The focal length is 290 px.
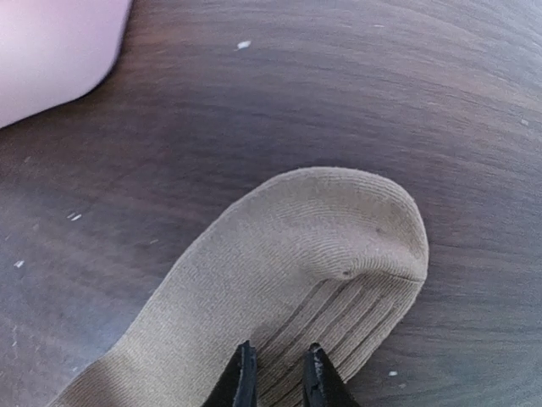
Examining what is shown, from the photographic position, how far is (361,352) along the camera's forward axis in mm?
93

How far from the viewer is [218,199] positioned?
0.11m

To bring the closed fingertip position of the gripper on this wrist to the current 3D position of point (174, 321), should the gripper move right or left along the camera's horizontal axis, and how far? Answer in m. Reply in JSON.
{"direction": "left", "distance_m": 0.040}

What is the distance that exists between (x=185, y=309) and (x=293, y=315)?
1.56 inches

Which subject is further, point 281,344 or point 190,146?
point 190,146

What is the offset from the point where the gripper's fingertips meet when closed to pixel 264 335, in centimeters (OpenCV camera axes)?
(-0.5, -0.7, 0.4)

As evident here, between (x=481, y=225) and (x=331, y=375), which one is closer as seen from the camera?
(x=331, y=375)

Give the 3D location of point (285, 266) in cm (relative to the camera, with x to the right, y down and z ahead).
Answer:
(0.4, 2.3, 10.0)

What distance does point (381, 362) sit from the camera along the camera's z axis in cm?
9.6

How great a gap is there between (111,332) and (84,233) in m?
0.04

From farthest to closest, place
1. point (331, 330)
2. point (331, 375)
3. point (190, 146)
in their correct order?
point (190, 146) > point (331, 330) > point (331, 375)

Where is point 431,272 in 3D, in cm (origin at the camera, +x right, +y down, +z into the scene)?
(6.3, 2.9, 10.2)

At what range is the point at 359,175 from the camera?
0.352 feet

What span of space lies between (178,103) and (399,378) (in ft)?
0.50

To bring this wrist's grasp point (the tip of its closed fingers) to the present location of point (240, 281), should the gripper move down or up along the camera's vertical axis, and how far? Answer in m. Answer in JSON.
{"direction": "up", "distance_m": 0.026}

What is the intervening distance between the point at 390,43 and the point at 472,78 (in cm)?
5.0

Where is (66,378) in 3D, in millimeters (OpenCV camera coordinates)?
(-101, 85, 94)

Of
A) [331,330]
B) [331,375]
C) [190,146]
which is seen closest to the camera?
[331,375]

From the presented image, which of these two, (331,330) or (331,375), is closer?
(331,375)

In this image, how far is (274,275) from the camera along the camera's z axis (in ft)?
0.33

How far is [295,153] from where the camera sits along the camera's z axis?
0.373 feet

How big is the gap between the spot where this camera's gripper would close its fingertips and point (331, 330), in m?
0.02

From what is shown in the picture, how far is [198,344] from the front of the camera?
0.314 ft

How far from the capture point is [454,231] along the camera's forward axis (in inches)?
4.15

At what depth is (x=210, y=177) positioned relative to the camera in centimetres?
11.2

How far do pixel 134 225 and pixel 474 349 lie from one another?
0.516 feet

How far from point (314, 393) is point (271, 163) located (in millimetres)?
84
